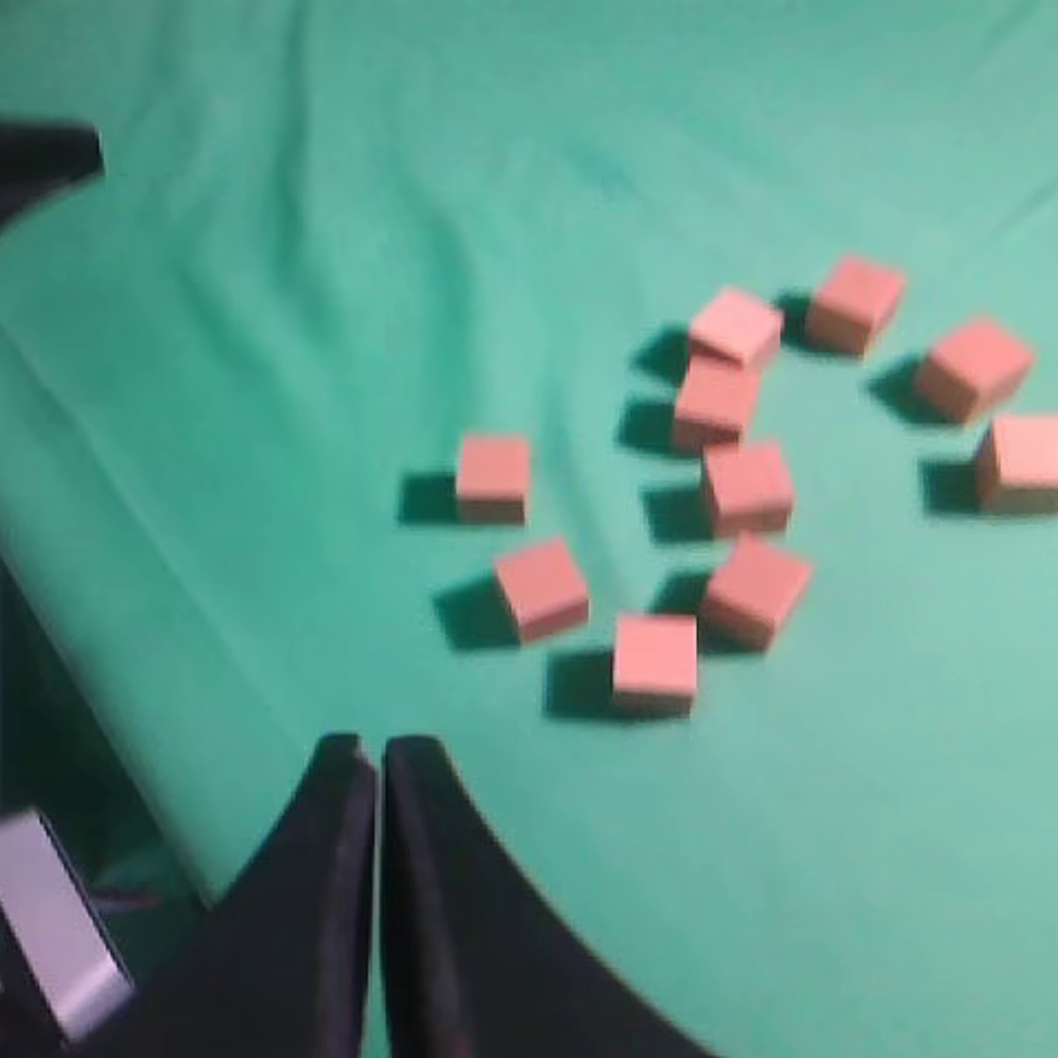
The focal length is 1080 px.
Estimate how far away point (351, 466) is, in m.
0.509
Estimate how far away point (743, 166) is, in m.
0.565
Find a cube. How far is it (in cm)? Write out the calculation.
Location: (975, 369)
Opposite edges: (936, 344), (1009, 397)
Span in pixels = √((1009 - 936)² + (397 - 344)²) = 90 px
Actual span ≈ 3.7 cm
Distance = focal length · actual span / span in pixels = 1080 · 3.7 / 90 = 44.4 cm
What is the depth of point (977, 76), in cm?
56.8
